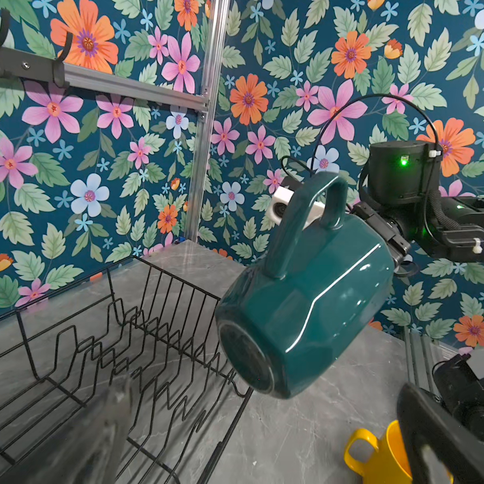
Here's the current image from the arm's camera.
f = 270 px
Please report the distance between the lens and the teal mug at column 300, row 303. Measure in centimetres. About 14.1 centimetres.
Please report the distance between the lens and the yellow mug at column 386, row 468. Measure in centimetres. About 34.3 centimetres.
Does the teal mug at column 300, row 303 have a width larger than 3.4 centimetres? Yes.
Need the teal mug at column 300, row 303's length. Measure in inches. About 4.6 inches.
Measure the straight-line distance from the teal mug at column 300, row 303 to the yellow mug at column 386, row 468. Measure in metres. About 0.340 metres.
